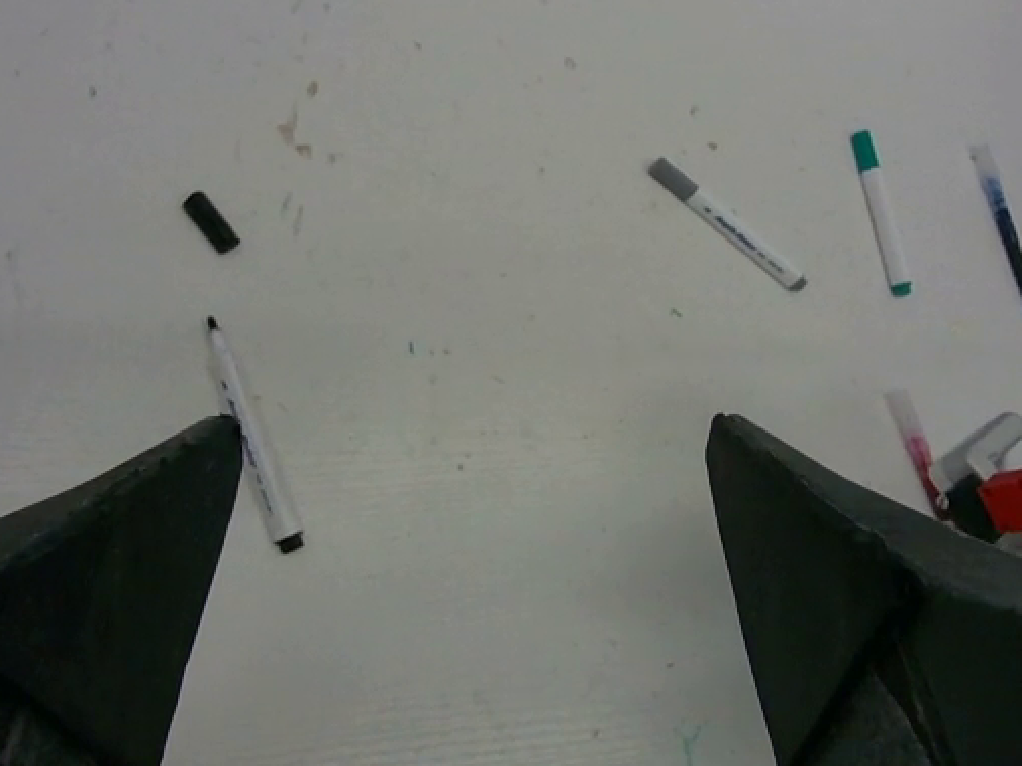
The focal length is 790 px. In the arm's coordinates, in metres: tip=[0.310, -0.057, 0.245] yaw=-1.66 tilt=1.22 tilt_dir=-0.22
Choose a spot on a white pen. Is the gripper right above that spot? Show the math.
White pen: pixel (283, 528)
Where the gripper would land: (327, 520)
Gap right in the image: about -0.019 m
Gap up in the image: about -0.005 m
Image right, in the arm's axes = (cos(yaw), sin(yaw)) = (cos(-1.66), sin(-1.66)) = (-0.089, -0.996)
Image up, in the arm's axes = (-sin(yaw), cos(yaw)) = (0.996, -0.089)
Move = gap right * image right + gap up * image up = -0.019 * (-0.089, -0.996) + (-0.005) * (0.996, -0.089) = (-0.003, 0.019) m
Target = tip + move = (0.310, -0.057) + (-0.003, 0.019) = (0.307, -0.038) m
Distance to move = sqrt((-0.003)^2 + 0.019^2) = 0.019 m
Lined up (within 0.02 m)? 0.019 < 0.02, so yes
